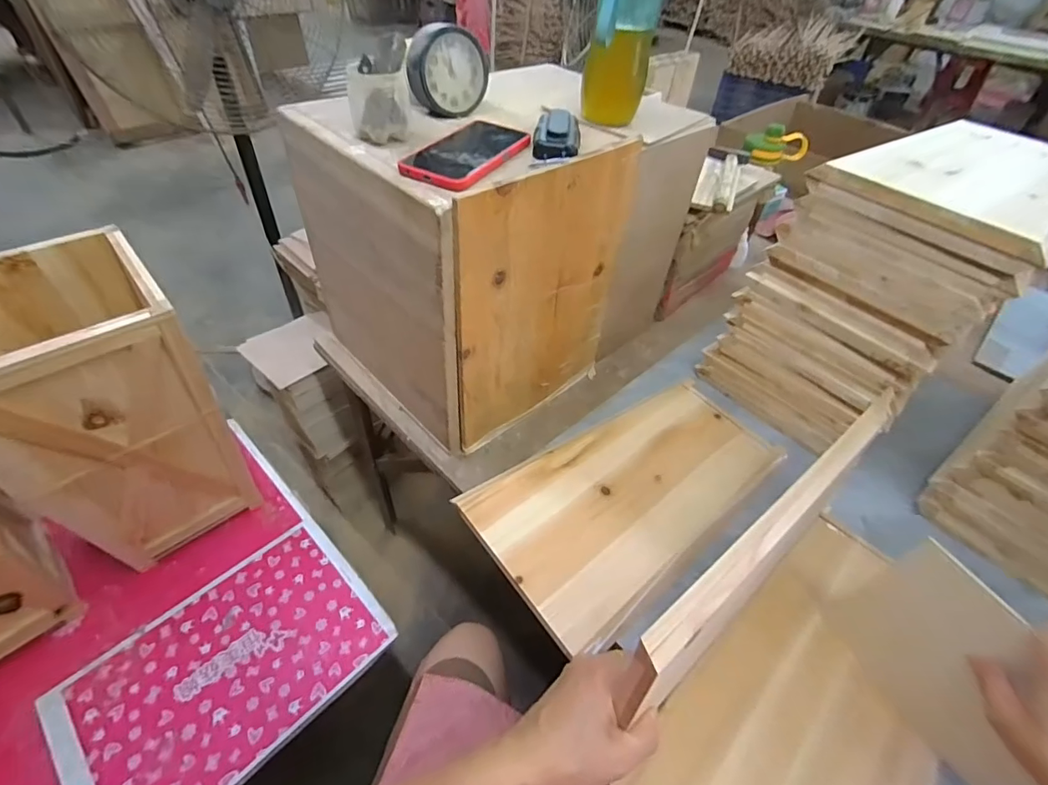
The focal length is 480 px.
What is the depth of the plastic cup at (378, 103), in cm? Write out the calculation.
Edges: (378, 73), (378, 146)
True size ≈ 7.9 cm
Size in pixels = 146 - 73 = 73 px
Distance = focal length · true size / size in pixels = 480 · 7.9 / 73 = 51.9 cm
